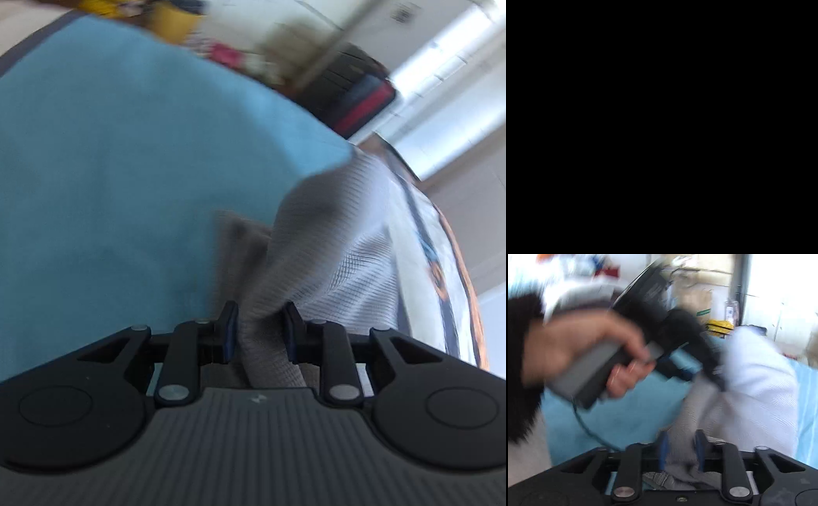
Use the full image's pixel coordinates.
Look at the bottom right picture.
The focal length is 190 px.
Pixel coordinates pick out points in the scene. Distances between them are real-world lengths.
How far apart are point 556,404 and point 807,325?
1.95 m

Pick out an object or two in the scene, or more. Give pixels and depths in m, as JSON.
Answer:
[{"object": "blue blanket", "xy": [636, 408], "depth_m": 0.367}]

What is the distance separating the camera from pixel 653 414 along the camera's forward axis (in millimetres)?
350

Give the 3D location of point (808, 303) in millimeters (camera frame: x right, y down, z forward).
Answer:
(1293, -723, 1307)

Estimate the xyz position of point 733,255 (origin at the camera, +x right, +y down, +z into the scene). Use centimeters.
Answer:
(65.7, -123.7, 154.1)

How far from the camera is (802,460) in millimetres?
234

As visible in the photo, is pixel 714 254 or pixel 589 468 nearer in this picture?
pixel 589 468

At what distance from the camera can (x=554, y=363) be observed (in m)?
0.14

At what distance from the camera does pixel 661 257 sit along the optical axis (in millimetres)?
1928

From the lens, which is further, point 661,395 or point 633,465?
point 661,395

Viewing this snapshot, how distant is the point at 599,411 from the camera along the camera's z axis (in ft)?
1.18

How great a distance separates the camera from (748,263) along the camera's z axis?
142.5cm

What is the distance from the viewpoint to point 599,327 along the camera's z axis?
159 mm

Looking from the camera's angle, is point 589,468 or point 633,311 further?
point 633,311

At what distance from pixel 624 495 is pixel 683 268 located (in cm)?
145.7

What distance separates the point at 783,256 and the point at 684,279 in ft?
3.39

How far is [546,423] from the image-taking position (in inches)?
12.72

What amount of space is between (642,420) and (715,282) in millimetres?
1879
